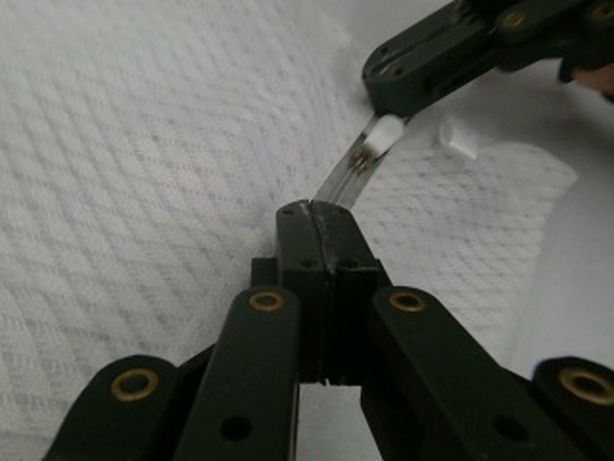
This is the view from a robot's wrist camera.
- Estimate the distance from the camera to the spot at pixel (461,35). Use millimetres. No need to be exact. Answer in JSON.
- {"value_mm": 136}
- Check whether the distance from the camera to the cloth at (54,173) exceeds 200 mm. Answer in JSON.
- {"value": false}
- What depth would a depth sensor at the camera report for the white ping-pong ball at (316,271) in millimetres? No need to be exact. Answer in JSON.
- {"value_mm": null}
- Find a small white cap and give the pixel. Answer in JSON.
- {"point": [455, 137]}
